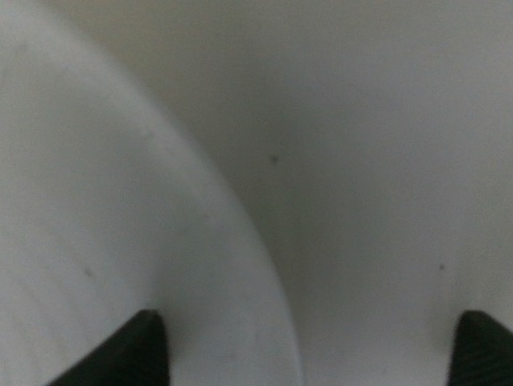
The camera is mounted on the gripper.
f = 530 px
How far sideways, vertically and forward or back is the white bowl at (56, 261) from the tool tip?
Options: right by 0.06 meters / up by 0.02 meters / forward by 0.01 meters | left by 0.06 meters / up by 0.02 meters / forward by 0.01 meters

left by 0.06 meters / up by 0.02 meters / forward by 0.01 meters

